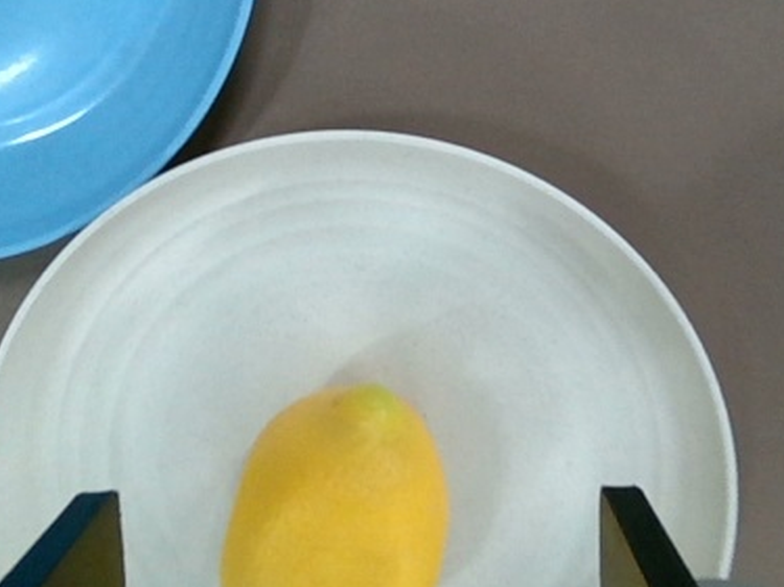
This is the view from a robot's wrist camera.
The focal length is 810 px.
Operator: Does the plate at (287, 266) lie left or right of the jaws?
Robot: Left, I think.
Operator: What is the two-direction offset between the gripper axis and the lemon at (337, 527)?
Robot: Go 0.9cm to the left and 2.9cm down.
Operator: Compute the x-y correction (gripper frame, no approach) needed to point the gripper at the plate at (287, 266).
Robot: Move 2.7cm to the left and 3.2cm up.
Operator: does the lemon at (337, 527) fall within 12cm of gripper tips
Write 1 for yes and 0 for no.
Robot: 1
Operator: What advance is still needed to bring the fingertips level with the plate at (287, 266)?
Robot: About 8.9cm.
